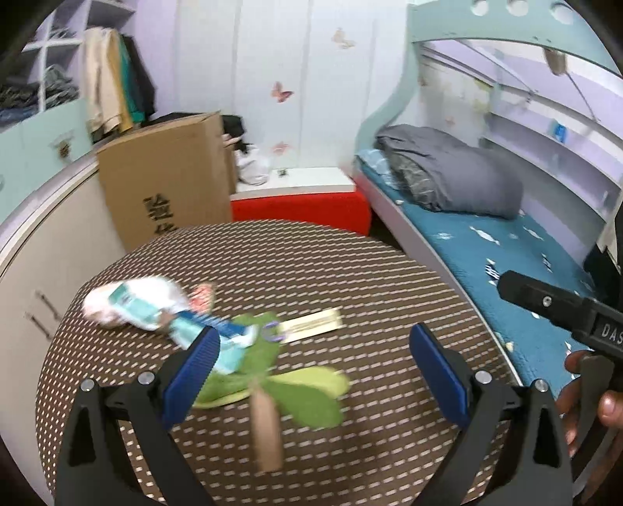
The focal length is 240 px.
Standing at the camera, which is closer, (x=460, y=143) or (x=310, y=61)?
(x=310, y=61)

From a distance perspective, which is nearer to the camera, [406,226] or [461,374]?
[461,374]

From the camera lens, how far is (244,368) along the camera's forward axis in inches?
7.19

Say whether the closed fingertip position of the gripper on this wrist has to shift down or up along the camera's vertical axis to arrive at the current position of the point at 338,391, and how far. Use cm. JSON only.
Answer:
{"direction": "down", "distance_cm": 7.3}

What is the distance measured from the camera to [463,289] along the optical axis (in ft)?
2.272

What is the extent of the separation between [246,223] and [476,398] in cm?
36.2

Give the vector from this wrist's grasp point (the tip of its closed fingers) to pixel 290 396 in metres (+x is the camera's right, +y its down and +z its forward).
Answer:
(-0.018, 0.072, 0.034)

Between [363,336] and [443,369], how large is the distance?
0.495 ft

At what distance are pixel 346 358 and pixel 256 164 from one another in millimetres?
1175

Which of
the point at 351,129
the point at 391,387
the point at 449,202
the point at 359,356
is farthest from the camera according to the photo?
the point at 351,129

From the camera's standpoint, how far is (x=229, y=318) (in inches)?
9.09

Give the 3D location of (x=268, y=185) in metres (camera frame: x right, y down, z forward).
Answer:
(-0.244, -0.397, 1.226)

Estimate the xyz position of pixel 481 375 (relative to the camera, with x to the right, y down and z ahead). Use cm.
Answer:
(6.0, 4.2, 6.3)

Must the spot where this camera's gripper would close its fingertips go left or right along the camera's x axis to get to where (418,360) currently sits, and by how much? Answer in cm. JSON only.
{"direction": "right", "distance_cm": 5.1}

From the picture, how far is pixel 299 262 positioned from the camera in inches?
11.91

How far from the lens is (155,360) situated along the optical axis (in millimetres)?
181

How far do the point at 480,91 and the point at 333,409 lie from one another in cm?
219.1

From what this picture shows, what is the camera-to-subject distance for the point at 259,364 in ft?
0.604

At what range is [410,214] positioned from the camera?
101.4cm

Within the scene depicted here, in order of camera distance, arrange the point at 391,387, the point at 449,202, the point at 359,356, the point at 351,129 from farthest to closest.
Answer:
the point at 351,129, the point at 449,202, the point at 359,356, the point at 391,387

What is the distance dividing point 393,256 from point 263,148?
1.278 metres

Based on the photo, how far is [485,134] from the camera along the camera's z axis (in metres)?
1.417

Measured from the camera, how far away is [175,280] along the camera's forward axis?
265 millimetres

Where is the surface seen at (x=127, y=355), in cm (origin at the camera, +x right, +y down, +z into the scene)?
(-19.4, 10.0, 17.9)

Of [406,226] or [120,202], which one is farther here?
[406,226]

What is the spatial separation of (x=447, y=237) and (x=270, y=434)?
969 millimetres

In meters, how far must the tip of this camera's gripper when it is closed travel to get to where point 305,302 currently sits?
0.125
